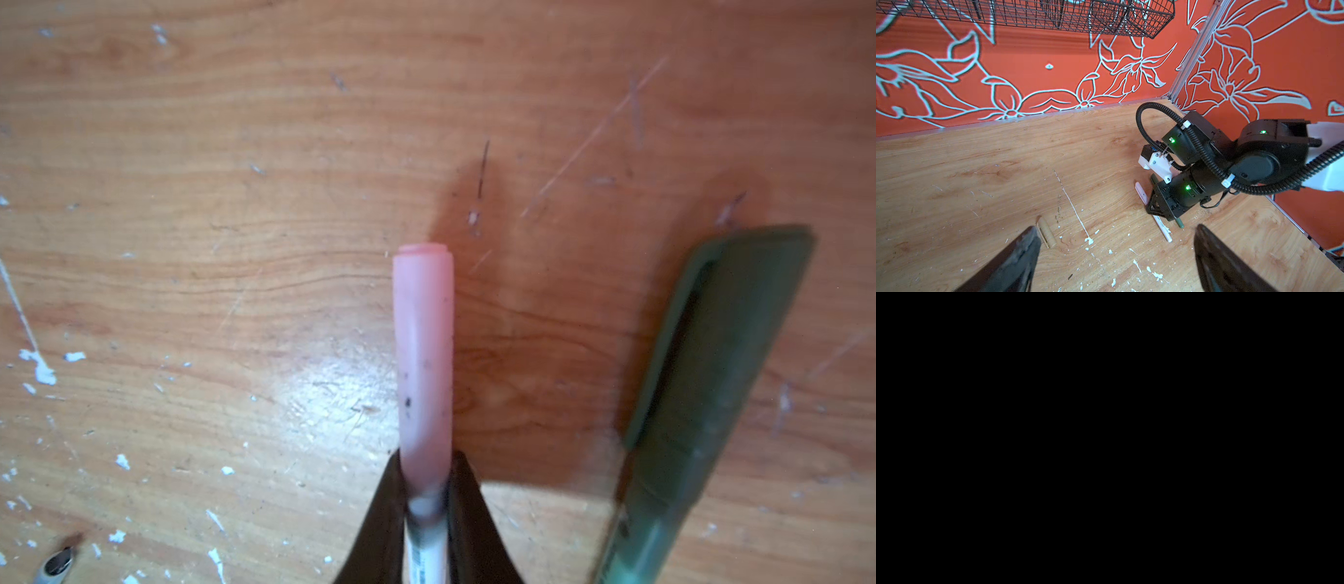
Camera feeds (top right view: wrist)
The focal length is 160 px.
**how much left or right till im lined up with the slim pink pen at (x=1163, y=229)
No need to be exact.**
Probably 11 centimeters to the right.

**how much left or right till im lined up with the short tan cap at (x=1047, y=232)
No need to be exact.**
Probably 13 centimeters to the left.

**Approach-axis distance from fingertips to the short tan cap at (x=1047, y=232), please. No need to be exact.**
15 centimeters more.

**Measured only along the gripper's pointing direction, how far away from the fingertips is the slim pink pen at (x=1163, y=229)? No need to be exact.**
Approx. 19 centimeters.

